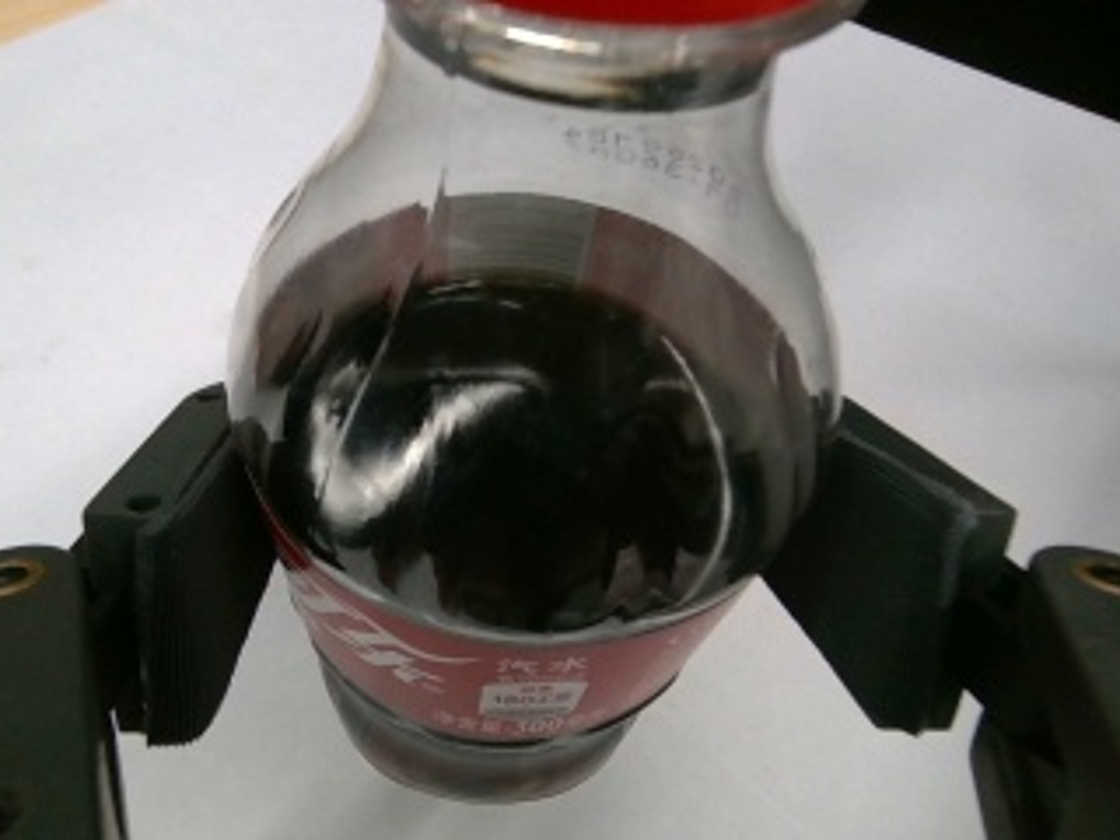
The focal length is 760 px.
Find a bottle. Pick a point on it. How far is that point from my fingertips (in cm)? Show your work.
Where the fingertips would meet: pixel (519, 471), depth ~ 11.4 cm
Bottle: pixel (533, 362), depth ~ 6.6 cm
Forward = object depth - fingertip depth = 6.6 - 11.4 = -4.8 cm
Right of the fingertips ~ -0.3 cm
Down from the fingertips ~ -1.2 cm
Distance = sqrt(forward**2 + right**2 + down**2) = sqrt((-4.8)**2 + (-0.3)**2 + (-1.2)**2) = 5.0 cm
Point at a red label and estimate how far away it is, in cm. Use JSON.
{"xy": [484, 691], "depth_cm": 7.9}
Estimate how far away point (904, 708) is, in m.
0.078
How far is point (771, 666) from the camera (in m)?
0.209
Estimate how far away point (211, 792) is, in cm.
18.2
